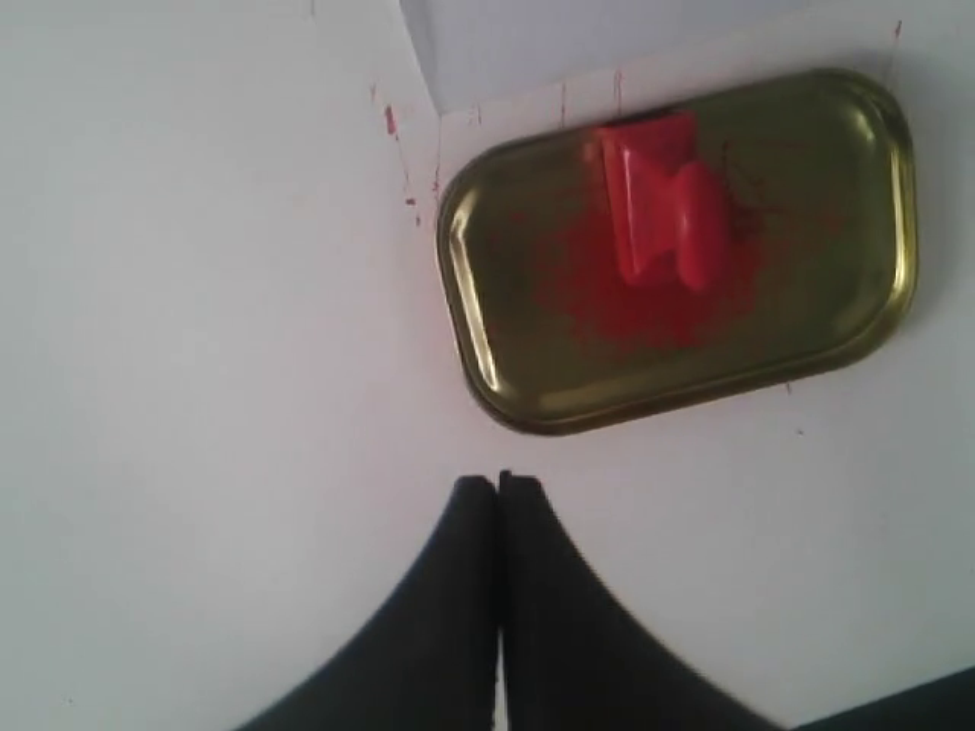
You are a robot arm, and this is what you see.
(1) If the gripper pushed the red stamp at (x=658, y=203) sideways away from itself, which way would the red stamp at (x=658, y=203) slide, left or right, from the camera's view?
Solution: right
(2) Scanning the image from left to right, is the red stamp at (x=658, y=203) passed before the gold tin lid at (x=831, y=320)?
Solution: yes
